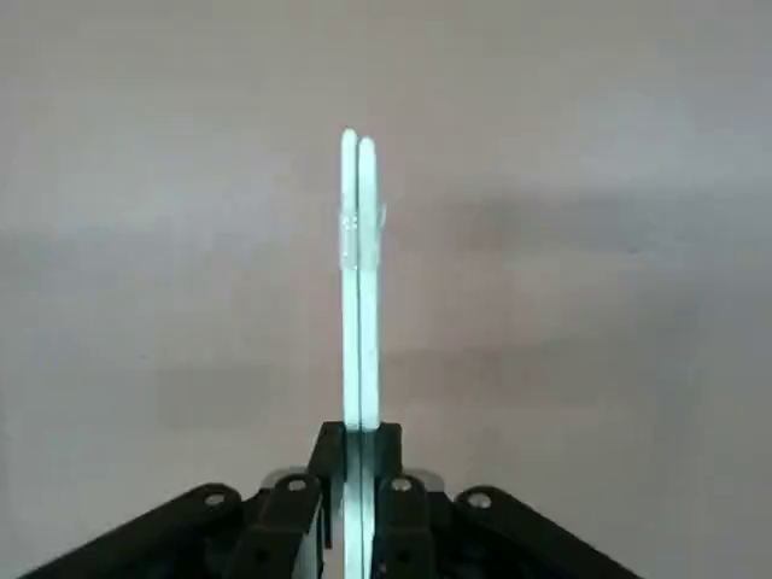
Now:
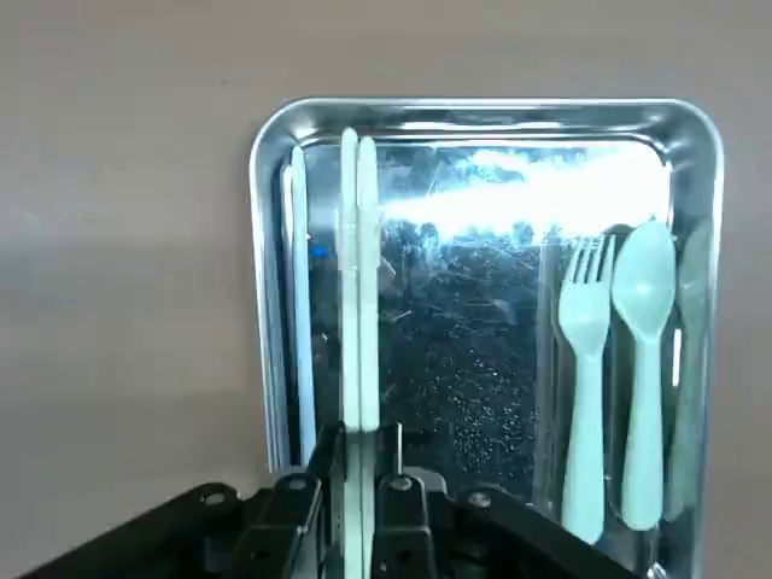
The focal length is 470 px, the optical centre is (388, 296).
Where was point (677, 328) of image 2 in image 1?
out of view
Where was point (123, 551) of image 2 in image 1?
on the gripper
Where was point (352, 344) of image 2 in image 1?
moved
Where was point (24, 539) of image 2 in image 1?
[658, 478]
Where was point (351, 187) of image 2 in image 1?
moved
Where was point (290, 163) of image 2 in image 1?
out of view
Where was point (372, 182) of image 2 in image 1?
moved
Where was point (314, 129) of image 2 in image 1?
out of view
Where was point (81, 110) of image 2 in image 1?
[752, 136]
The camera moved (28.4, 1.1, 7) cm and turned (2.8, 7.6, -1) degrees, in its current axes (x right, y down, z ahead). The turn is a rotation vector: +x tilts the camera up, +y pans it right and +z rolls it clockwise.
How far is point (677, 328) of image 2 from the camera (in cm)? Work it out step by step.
In image 1: out of view, so can't triangulate
Depth by eye ≈ 22.8 cm
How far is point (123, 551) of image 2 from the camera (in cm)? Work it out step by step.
In image 1: it moves with the camera, so can't triangulate
Depth by eye ≈ 8.6 cm
